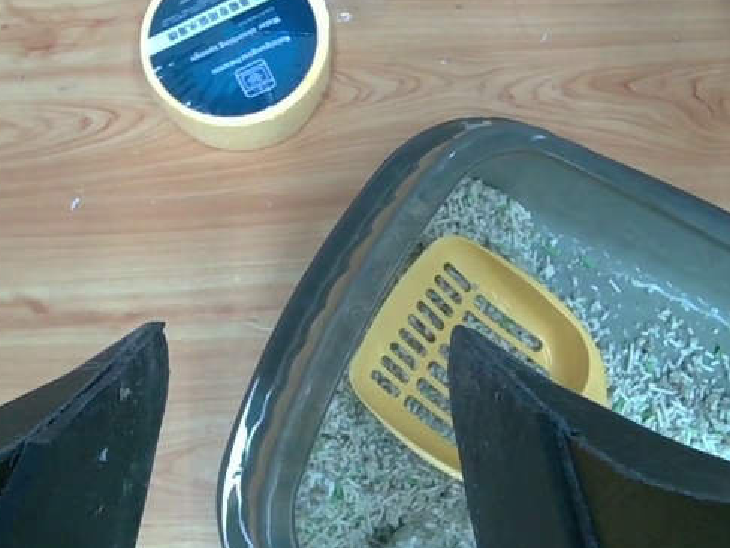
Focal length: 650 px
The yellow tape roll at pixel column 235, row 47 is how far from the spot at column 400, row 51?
~10.5 cm
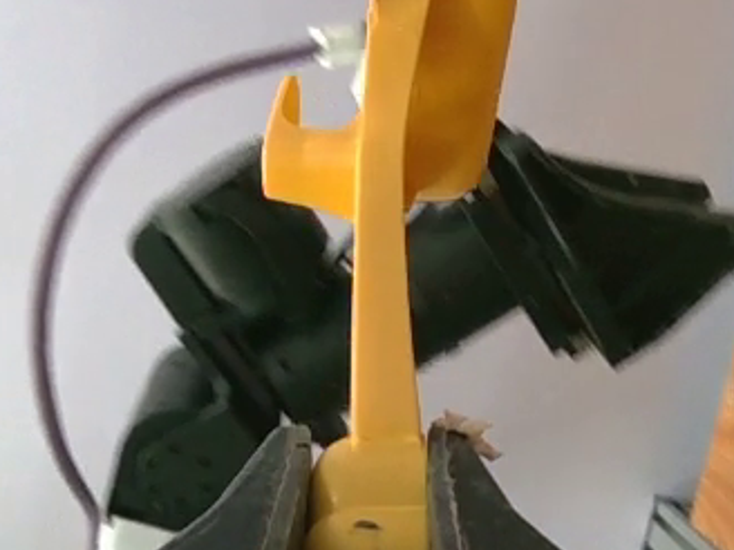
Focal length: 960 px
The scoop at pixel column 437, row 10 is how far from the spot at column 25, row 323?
~63.9 cm
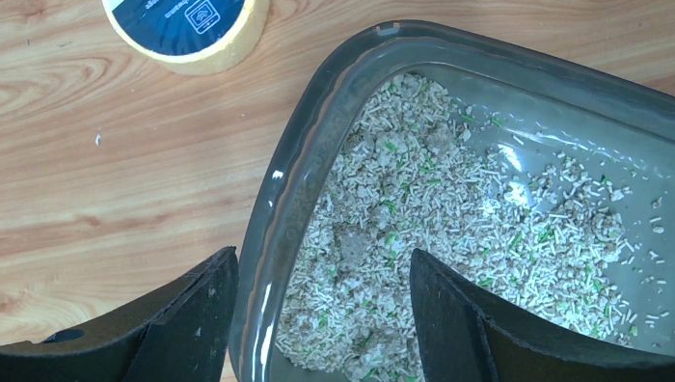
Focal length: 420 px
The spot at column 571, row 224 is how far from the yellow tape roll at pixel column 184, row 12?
~29.4 cm
